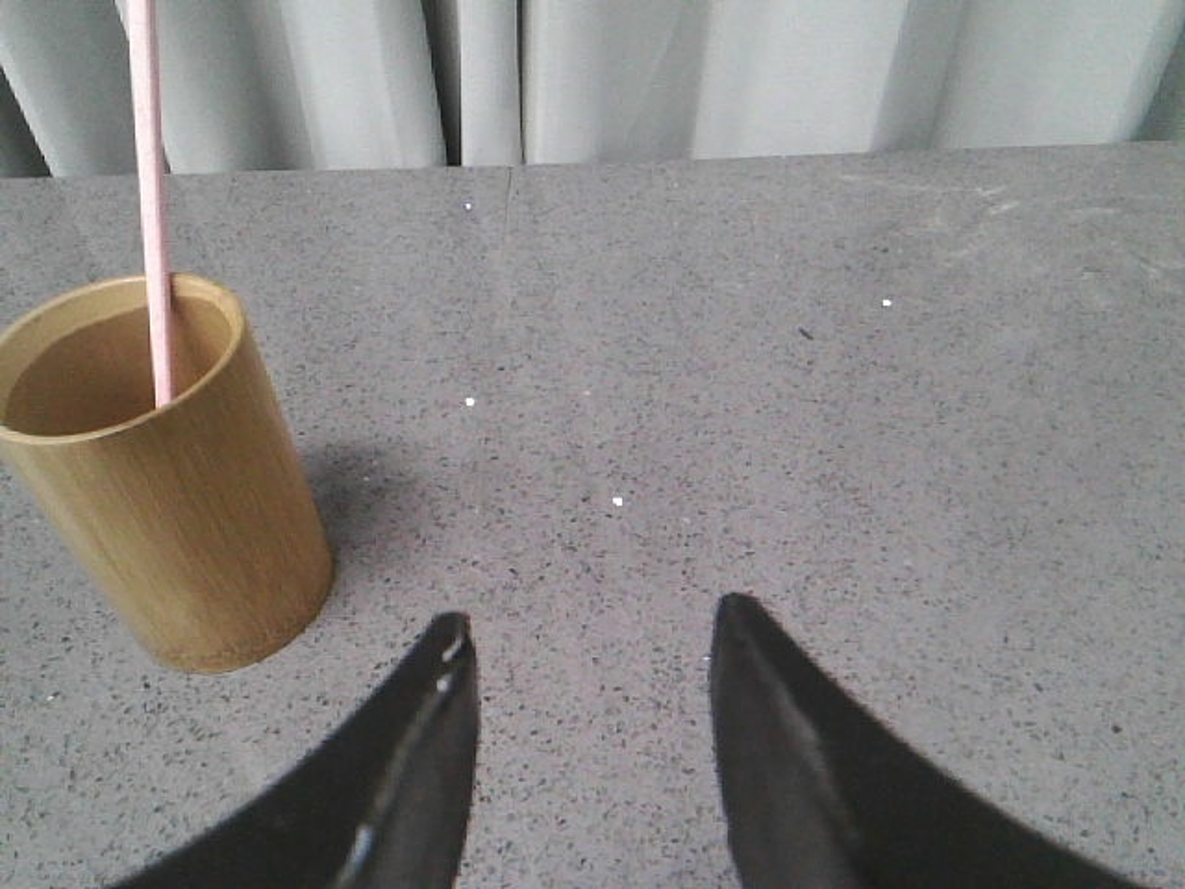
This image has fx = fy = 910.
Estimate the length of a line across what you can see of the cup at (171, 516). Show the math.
True size ~ 14.6 cm
Opposite edges: (85, 286), (229, 669)
Size in pixels = sqrt((229 - 85)**2 + (669 - 286)**2) = 409 px
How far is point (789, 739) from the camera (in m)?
0.080
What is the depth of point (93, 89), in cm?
61.0
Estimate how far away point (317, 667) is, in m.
0.347
